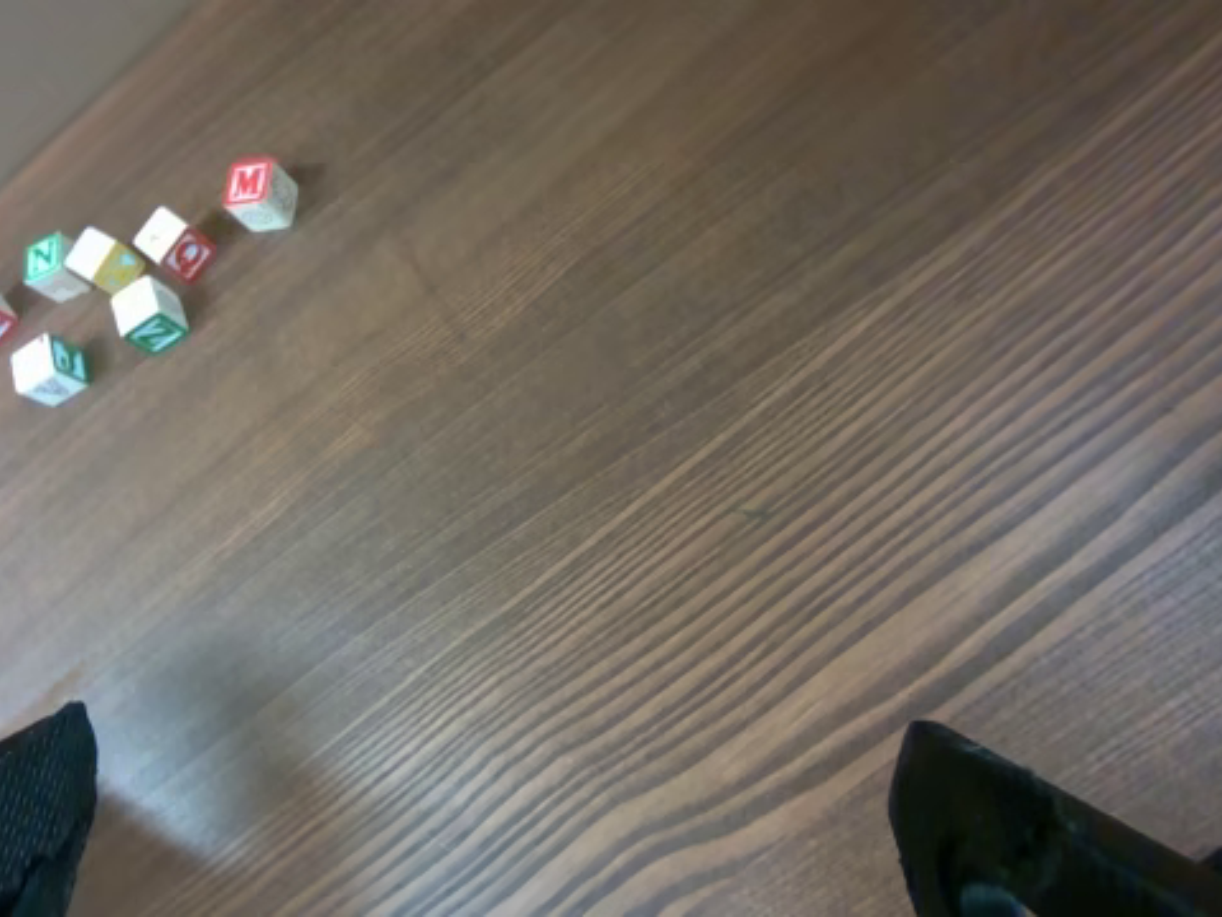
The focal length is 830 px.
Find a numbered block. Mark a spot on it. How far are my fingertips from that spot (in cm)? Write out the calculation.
Where the fingertips would meet: pixel (492, 759), depth ~ 9.5 cm
Numbered block: pixel (260, 189), depth ~ 48.4 cm
Ahead = object depth - fingertip depth = 48.4 - 9.5 = 38.9 cm
Right of the fingertips ~ -13.7 cm
Down from the fingertips ~ -19.1 cm
Straight-line distance = sqrt(ahead**2 + right**2 + down**2) = sqrt(38.9**2 + (-13.7)**2 + (-19.1)**2) = 45.5 cm
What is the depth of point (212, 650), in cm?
43.9
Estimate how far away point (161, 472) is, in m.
0.48
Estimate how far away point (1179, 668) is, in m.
0.30
